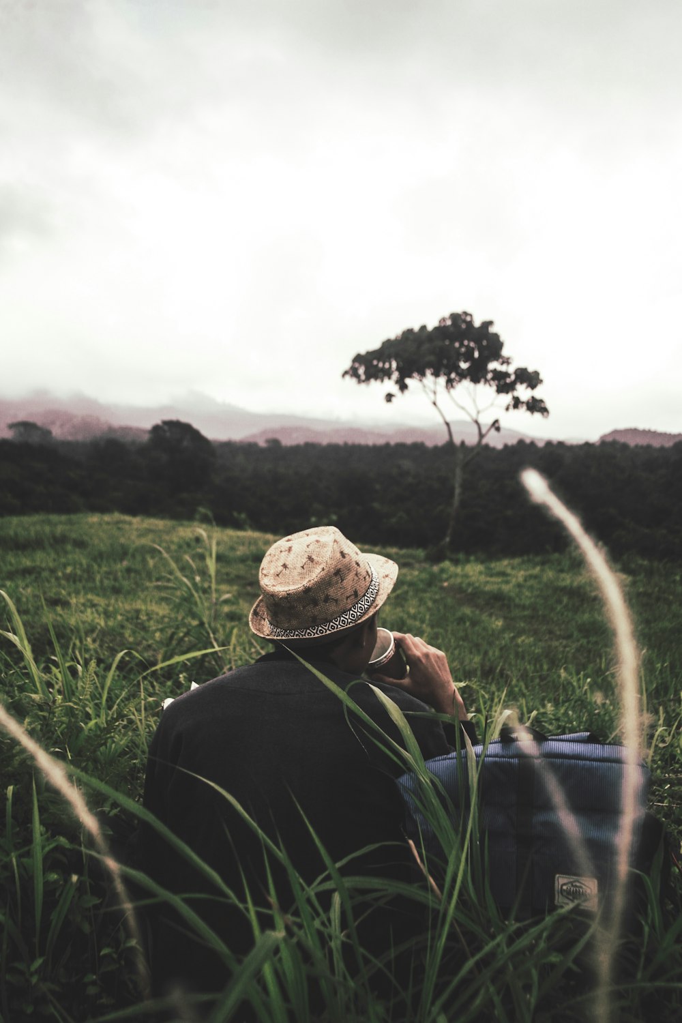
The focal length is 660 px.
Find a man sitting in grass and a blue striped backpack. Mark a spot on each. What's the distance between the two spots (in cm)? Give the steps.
Man sitting in grass: pixel (290, 759), depth ≈ 97.6 cm
Blue striped backpack: pixel (540, 818), depth ≈ 93.4 cm
Gap in the image plane ≈ 36.4 cm
Depth gap = 97.6 - 93.4 = 4.2 cm
Distance = √(gap in the image plane² + depth gap²) = √(36.4² + 4.2²) = 36.6 cm
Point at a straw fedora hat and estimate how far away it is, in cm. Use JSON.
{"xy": [318, 586], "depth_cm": 113.4}
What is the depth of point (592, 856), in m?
0.902
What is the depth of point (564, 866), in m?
0.919
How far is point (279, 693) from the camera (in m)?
1.029
